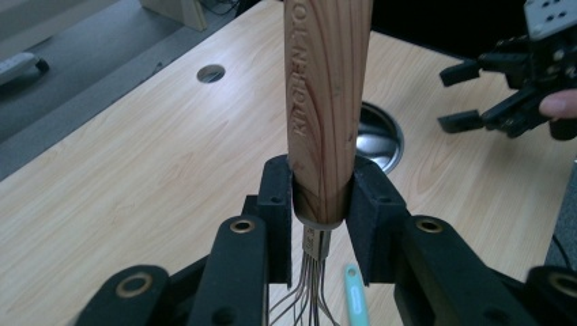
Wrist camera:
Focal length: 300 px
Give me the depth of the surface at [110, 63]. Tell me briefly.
About 150.5 cm.
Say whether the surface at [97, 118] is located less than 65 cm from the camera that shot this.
Yes.
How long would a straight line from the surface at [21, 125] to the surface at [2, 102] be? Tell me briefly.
About 22.7 cm, straight-line.
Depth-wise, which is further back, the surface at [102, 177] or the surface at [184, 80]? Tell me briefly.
The surface at [184, 80] is further away.
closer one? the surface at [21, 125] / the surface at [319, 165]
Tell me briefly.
The surface at [319, 165] is nearer.
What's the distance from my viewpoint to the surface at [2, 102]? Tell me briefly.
The surface at [2, 102] sits about 139.0 cm away.
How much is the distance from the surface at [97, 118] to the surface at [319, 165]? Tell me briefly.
approx 48.9 cm
